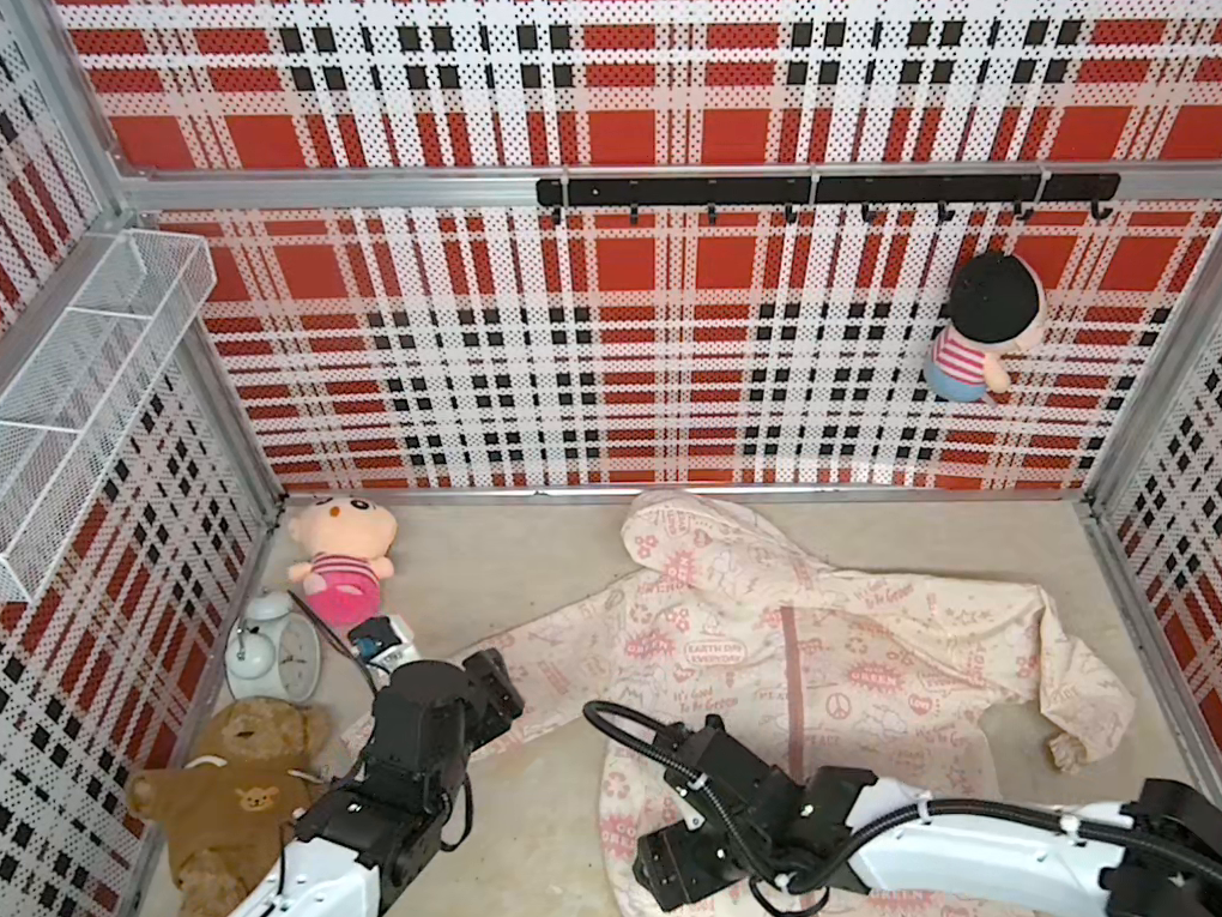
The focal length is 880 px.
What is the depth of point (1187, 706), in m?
1.075
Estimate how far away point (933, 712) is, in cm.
99.1
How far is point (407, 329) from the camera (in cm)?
107.5
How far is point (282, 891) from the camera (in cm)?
53.5
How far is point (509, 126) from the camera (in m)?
0.885
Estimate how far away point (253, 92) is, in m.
0.857
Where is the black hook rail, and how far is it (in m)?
(1026, 191), 0.899 m
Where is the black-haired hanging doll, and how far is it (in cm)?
(998, 295), 93.9 cm
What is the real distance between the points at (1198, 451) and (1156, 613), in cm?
21.9
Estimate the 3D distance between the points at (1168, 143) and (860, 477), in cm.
53.1
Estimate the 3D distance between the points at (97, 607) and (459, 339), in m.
0.503
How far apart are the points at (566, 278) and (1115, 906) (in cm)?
84.8
